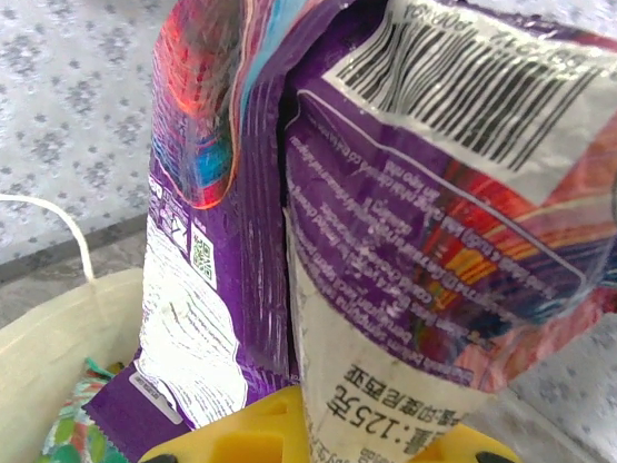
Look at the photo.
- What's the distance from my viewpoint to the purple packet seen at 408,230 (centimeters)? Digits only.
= 5.0
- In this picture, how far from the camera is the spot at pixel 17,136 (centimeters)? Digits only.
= 59.3
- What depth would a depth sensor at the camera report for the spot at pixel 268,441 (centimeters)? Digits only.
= 7.0
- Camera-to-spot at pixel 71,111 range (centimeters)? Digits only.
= 62.3
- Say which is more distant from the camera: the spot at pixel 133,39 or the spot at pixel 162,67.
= spot at pixel 133,39
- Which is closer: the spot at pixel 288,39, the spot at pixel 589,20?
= spot at pixel 288,39
